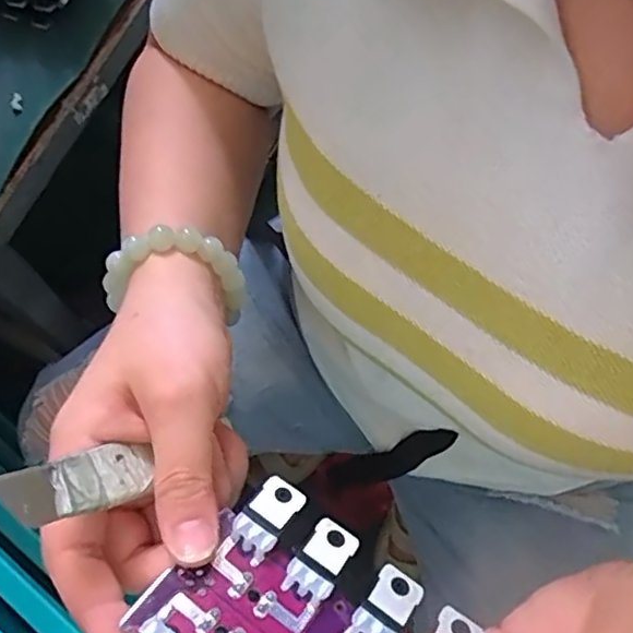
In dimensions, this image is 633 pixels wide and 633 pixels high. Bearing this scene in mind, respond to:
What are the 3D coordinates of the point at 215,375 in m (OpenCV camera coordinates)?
(-0.038, 0.022, 0.239)

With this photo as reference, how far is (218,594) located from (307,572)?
0.100ft

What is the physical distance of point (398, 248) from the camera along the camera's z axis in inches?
10.23

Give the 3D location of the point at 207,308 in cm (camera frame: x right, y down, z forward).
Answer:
(-4.4, -0.3, 25.7)

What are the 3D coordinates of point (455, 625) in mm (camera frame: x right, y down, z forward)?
(46, 104, 219)

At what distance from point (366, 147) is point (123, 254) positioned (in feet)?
0.374

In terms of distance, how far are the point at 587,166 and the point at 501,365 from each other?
81 millimetres

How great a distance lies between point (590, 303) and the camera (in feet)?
0.730

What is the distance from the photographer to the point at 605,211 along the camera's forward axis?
0.210 meters

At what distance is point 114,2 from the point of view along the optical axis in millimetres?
495

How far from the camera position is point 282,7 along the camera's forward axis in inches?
9.84

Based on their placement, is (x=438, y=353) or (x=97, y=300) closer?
(x=438, y=353)

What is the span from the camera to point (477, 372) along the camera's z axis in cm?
26.1

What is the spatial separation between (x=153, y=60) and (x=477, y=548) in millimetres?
444

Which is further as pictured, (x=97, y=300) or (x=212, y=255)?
(x=97, y=300)

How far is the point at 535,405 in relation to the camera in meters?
0.252

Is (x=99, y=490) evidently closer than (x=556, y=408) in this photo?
Yes

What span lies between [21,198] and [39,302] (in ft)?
0.503

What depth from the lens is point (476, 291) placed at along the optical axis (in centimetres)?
24.7

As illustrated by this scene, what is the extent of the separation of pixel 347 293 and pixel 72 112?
0.335 metres

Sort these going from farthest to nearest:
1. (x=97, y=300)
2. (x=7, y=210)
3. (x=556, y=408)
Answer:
(x=97, y=300)
(x=7, y=210)
(x=556, y=408)

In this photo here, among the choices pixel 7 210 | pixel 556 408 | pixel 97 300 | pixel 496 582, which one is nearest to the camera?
pixel 556 408

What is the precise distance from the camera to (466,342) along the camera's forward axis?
0.258 m
